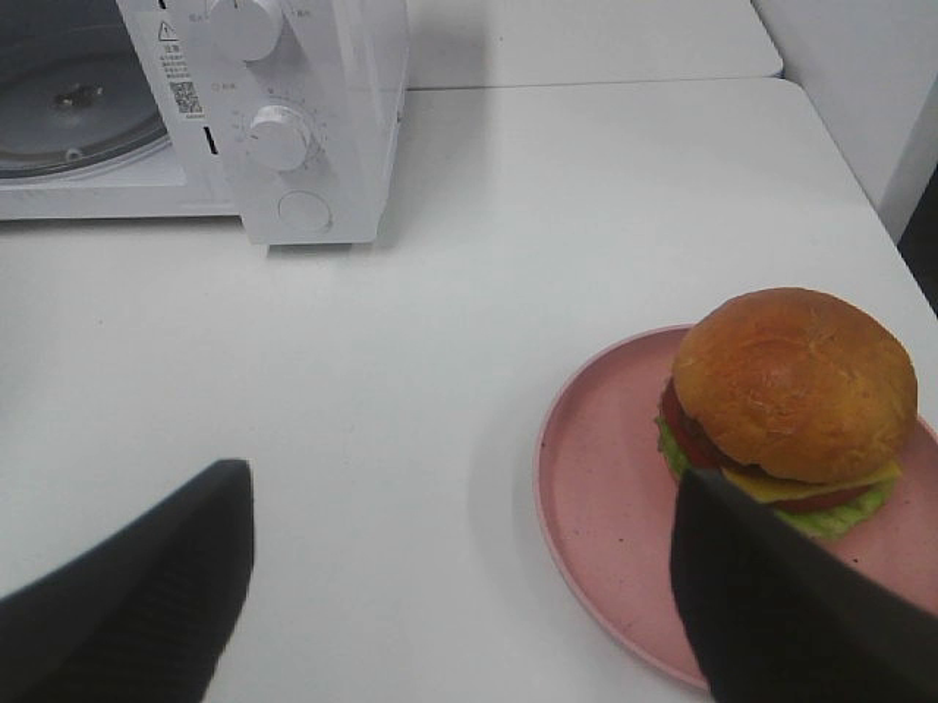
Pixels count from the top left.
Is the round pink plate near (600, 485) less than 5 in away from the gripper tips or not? No
